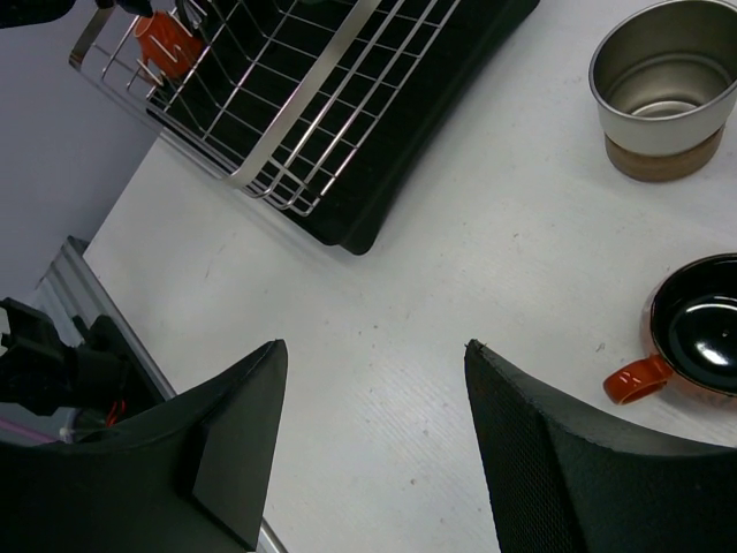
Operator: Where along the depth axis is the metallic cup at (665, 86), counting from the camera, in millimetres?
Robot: approx. 298 mm
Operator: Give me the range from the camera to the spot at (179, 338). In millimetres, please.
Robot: approx. 498 mm
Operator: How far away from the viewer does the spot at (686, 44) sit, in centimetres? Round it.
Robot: approx. 27 cm
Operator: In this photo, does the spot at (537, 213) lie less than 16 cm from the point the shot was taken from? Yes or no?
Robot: no
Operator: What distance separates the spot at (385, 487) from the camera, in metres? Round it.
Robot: approx. 0.33 m
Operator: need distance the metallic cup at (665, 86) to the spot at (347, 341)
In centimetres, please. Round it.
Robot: approx. 30 cm
